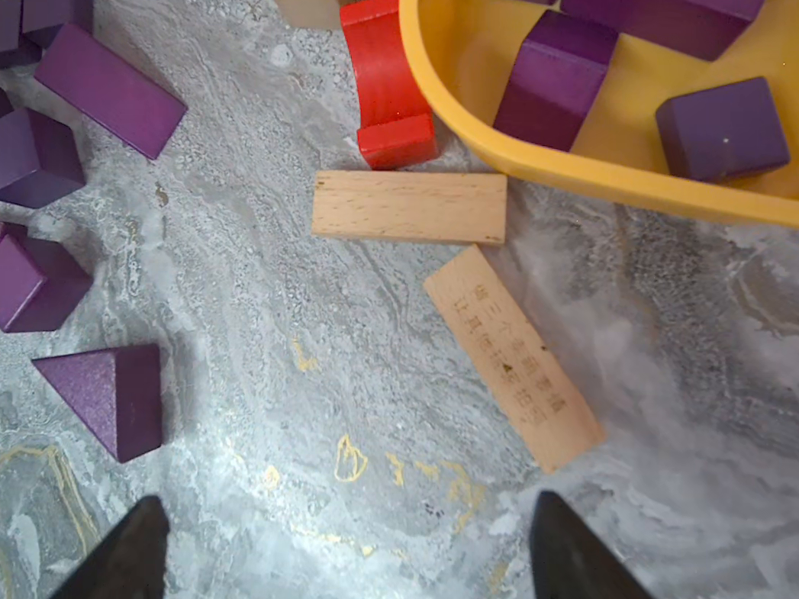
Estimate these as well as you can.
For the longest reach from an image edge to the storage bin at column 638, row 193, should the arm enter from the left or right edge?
left
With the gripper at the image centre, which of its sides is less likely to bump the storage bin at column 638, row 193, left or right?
left
